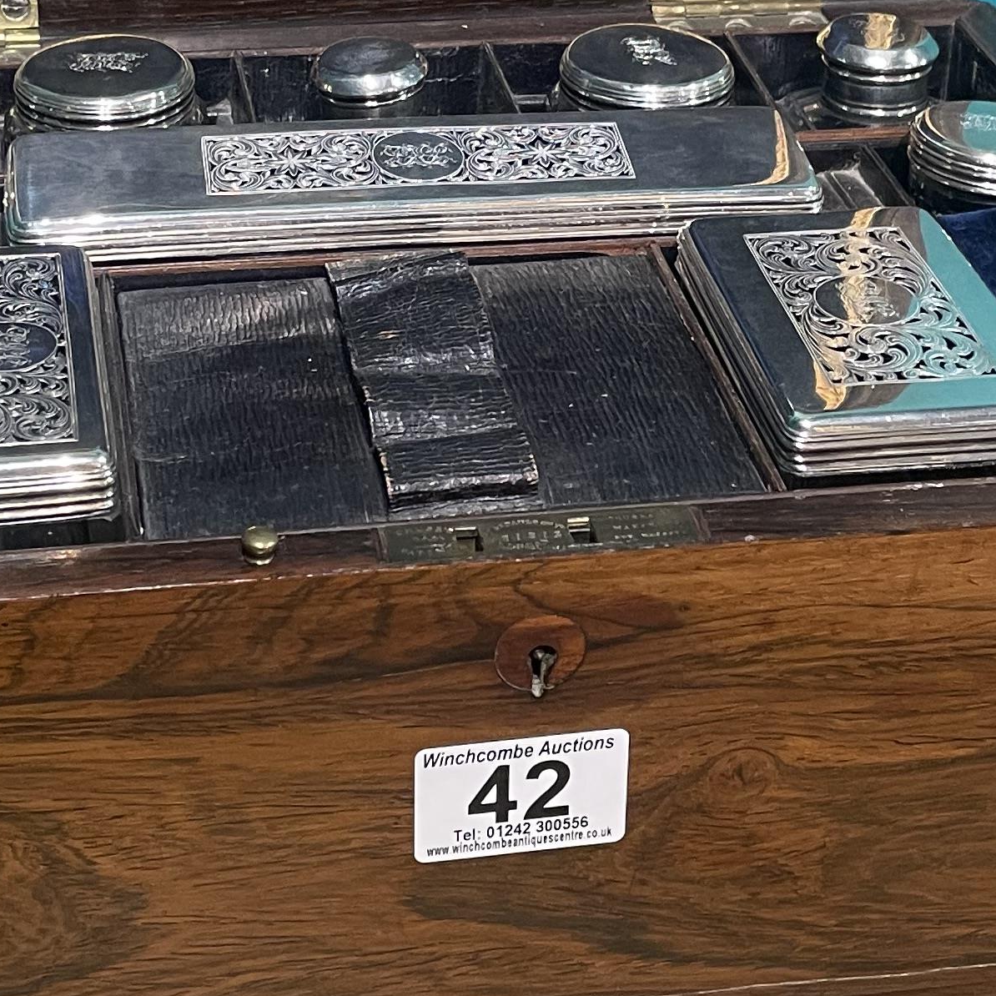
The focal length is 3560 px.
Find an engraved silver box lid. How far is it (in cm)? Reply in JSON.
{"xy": [397, 184], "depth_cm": 70.6}
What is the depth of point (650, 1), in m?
0.791
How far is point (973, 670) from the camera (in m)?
0.600
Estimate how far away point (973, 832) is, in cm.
61.3
